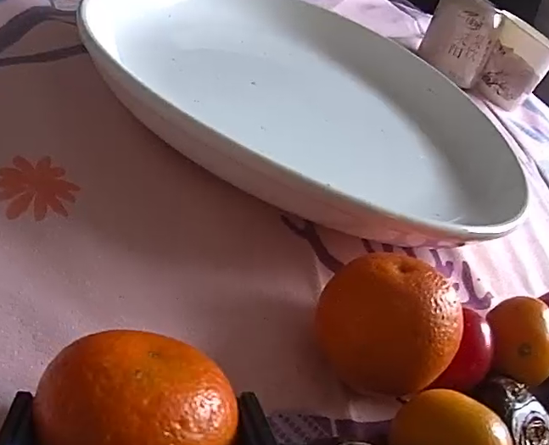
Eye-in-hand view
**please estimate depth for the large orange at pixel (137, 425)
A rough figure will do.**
Approx. 3in.

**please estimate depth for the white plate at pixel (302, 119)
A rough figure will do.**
Approx. 11in.

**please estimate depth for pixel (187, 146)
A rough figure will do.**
Approx. 7in.

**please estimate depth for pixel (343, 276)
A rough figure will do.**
Approx. 6in.

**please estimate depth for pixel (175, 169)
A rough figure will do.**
Approx. 8in.

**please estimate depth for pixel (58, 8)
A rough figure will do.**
Approx. 12in.

